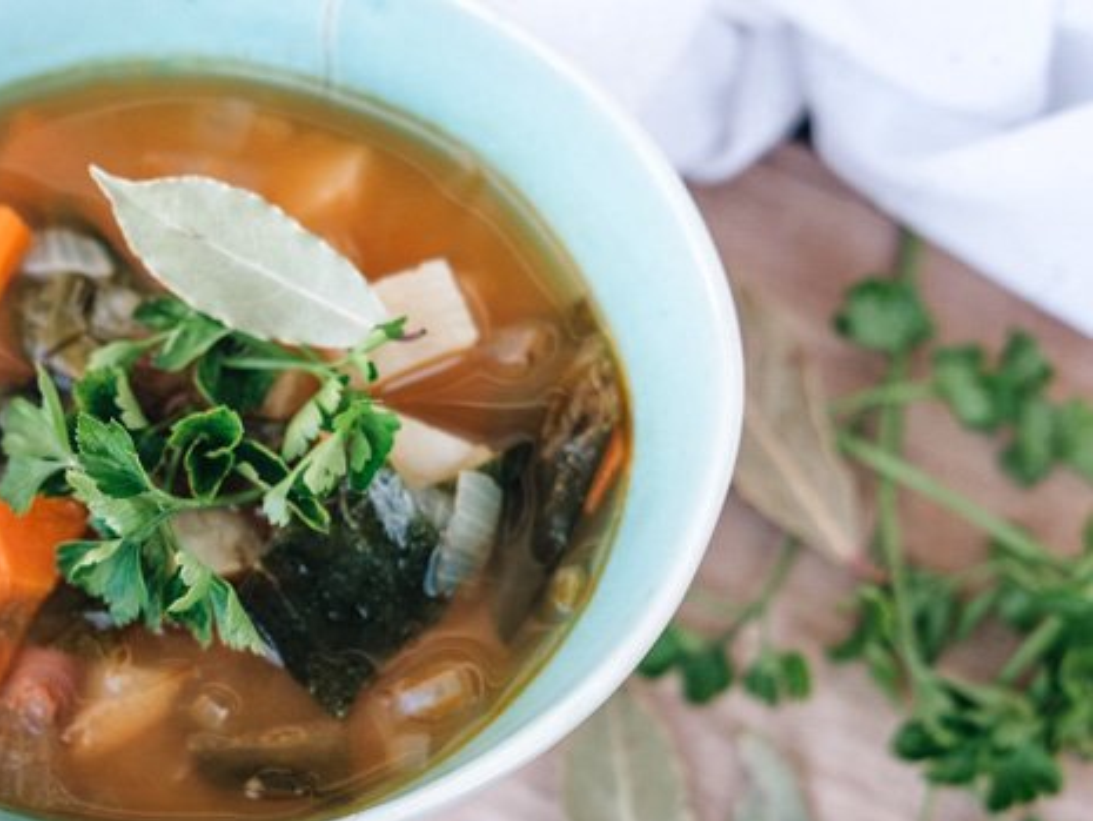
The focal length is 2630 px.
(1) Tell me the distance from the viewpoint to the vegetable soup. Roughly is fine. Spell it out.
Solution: thirty-three centimetres
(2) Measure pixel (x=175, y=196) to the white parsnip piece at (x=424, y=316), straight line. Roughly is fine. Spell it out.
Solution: four centimetres
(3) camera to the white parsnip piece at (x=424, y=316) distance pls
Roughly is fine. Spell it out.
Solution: thirty-five centimetres
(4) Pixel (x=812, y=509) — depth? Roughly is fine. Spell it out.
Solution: thirty-nine centimetres
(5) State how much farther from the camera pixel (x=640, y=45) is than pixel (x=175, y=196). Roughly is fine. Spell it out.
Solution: six centimetres
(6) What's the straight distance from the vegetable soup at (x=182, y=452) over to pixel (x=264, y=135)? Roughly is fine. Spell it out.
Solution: six centimetres
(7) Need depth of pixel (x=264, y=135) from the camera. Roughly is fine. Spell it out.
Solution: thirty-six centimetres
